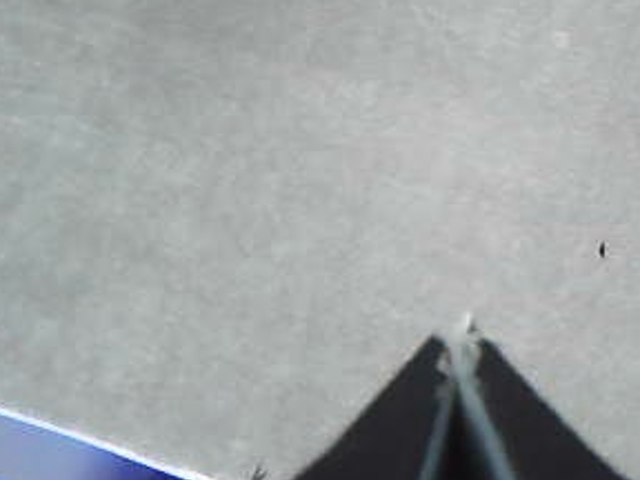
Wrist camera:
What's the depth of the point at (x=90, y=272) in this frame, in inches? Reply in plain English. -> I'd say 17.7 inches.
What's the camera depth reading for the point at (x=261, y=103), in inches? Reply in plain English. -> Somewhere near 17.8 inches.
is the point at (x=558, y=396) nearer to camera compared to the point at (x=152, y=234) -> Yes
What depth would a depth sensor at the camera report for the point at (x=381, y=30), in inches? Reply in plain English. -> Its depth is about 17.5 inches.
